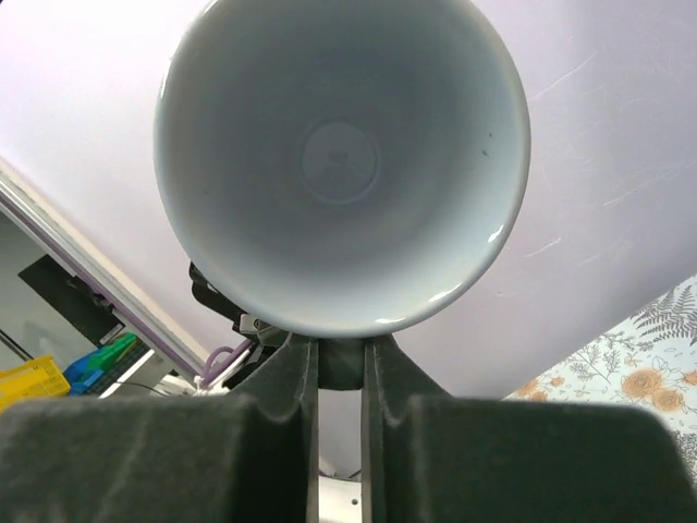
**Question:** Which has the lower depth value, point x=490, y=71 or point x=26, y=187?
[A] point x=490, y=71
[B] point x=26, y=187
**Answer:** [A] point x=490, y=71

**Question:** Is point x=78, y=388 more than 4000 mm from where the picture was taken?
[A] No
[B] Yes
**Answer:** [A] No

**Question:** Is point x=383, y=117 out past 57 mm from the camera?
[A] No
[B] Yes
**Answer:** [B] Yes

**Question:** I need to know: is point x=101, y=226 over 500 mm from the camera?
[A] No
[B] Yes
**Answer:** [B] Yes

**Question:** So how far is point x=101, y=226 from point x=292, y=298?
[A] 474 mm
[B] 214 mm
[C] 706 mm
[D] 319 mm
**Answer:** [C] 706 mm

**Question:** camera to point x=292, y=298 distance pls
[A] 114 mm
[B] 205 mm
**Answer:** [A] 114 mm

